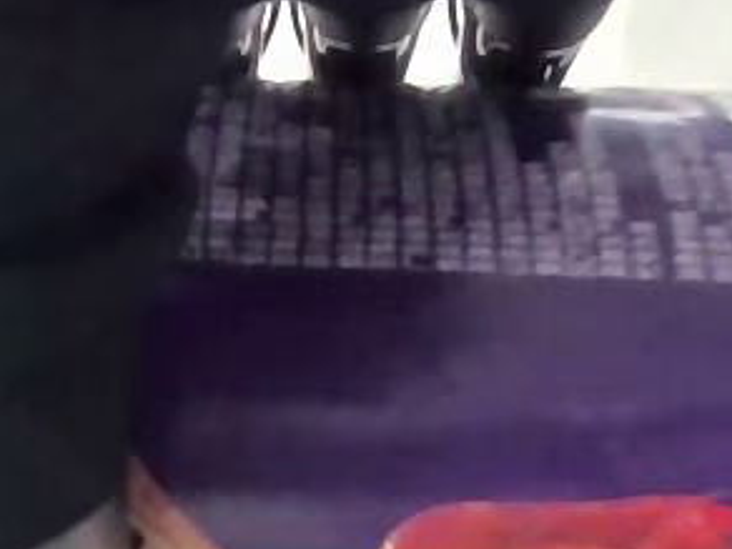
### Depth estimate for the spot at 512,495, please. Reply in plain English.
Maybe 79 millimetres.

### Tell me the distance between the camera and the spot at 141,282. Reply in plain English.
Depth: 59 millimetres.

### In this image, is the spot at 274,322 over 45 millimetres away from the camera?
yep

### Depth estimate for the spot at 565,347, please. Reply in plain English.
Somewhere near 78 millimetres.

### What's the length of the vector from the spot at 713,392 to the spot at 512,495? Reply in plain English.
Approximately 22 millimetres.

